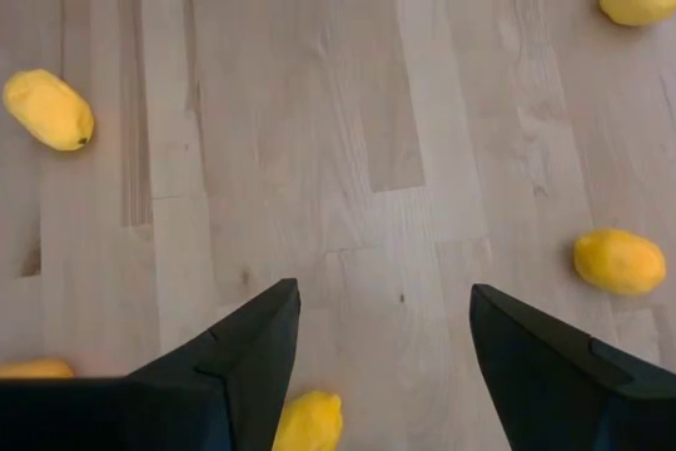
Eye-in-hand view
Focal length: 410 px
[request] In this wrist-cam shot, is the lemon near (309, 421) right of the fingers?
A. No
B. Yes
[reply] A.
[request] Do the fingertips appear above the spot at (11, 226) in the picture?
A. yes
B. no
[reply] B.
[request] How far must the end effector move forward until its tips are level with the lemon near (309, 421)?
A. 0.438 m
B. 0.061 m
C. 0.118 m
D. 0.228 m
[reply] C.
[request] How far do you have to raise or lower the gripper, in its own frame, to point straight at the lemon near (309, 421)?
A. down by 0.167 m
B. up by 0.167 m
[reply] A.
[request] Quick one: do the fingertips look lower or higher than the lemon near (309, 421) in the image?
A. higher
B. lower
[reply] A.
